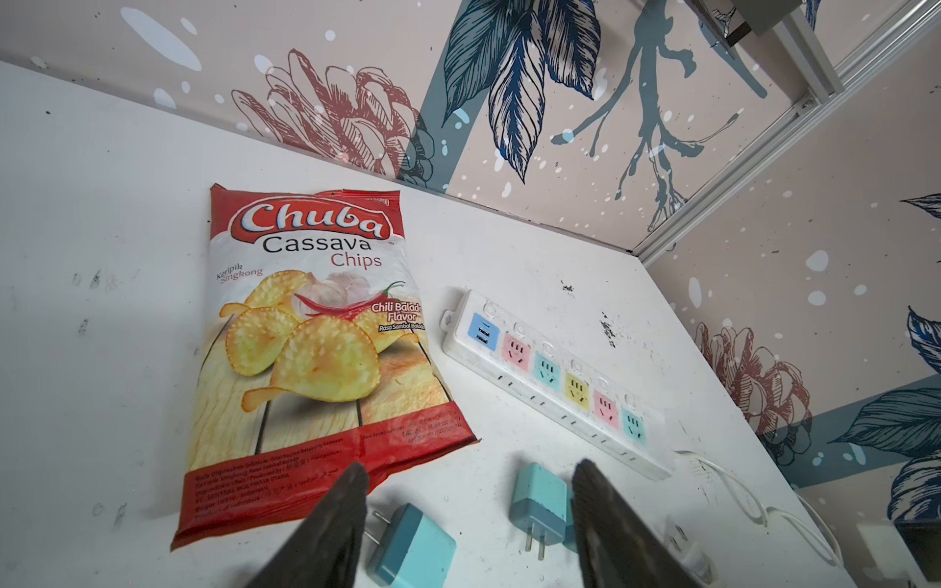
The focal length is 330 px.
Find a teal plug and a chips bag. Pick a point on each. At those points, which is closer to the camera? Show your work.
Teal plug: at (409, 562), depth ≈ 20.8 cm
Chips bag: at (321, 390), depth ≈ 22.9 cm
Compare the depths: 20.8 < 22.9
Closer to the camera: teal plug
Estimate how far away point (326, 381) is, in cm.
23.2
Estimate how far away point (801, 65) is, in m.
0.511
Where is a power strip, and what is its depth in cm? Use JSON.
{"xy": [491, 341], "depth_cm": 35.1}
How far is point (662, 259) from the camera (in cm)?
82.6
